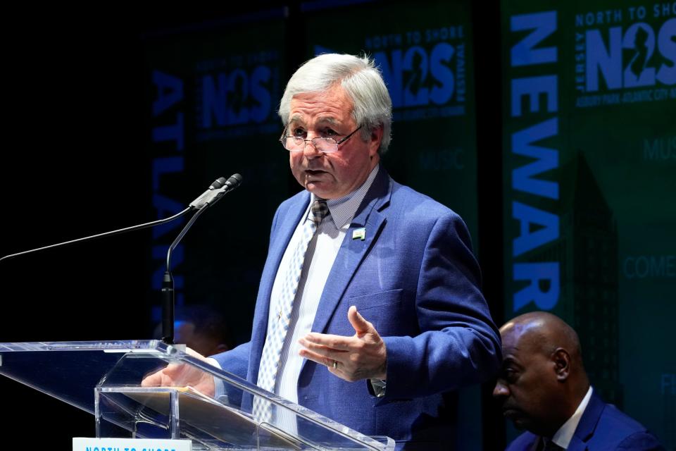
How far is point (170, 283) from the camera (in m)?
3.703
